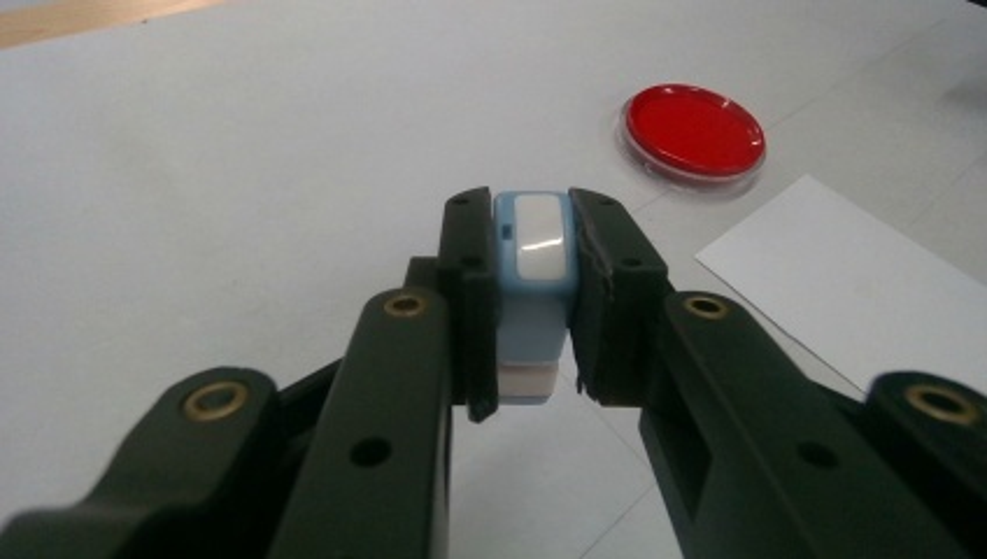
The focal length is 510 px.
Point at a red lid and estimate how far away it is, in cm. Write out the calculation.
Position in the image: (694, 131)
Opposite edges: (626, 109), (763, 155)
Apparent size = √((763 - 626)² + (155 - 109)²) = 145 px
Actual size ≈ 7.6 cm
Depth = focal length · actual size / apparent size = 510 · 7.6 / 145 = 26.7 cm
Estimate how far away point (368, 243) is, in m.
0.224
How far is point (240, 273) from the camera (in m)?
0.207
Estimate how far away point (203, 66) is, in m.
0.291
